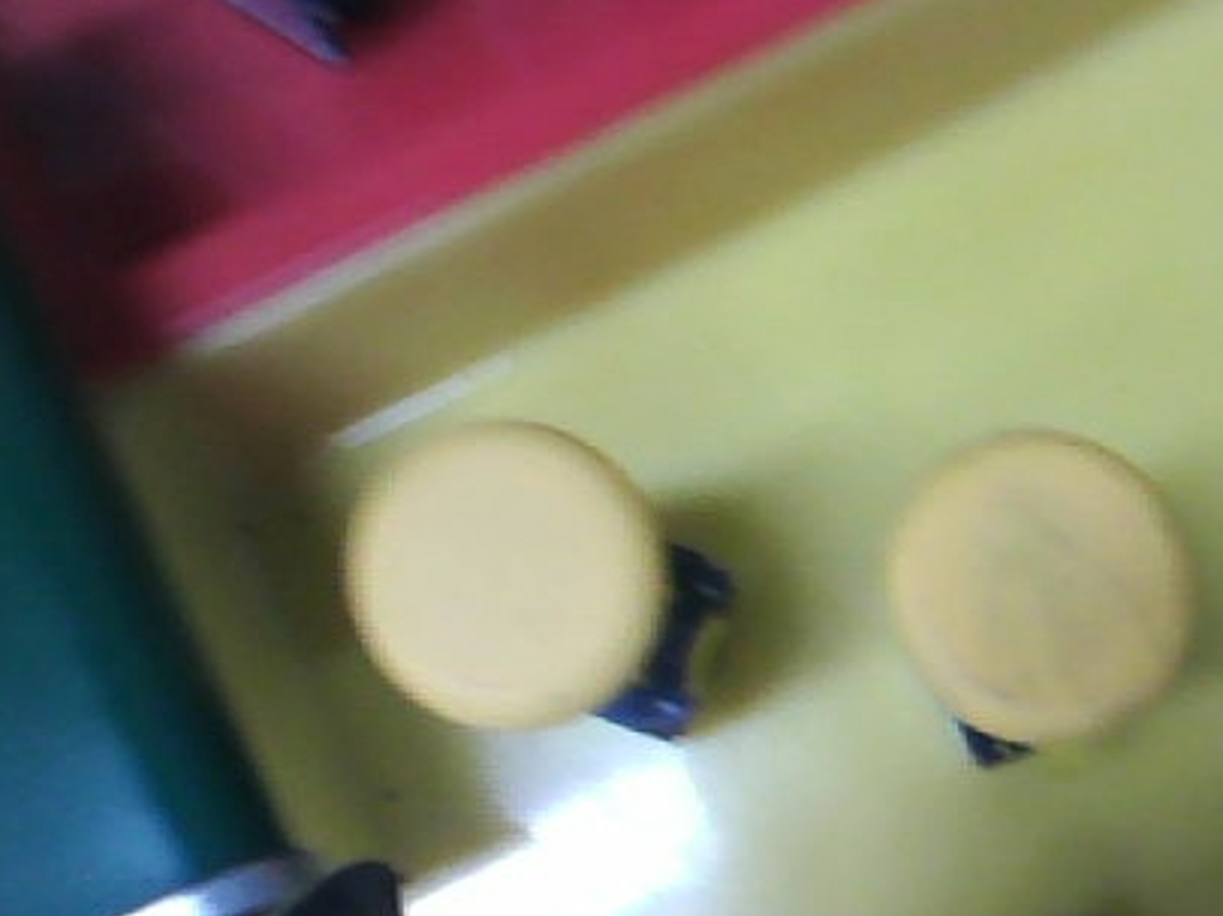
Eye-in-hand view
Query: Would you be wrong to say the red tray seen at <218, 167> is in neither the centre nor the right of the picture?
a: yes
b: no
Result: b: no
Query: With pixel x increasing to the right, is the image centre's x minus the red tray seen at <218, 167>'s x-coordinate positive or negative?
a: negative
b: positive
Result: b: positive
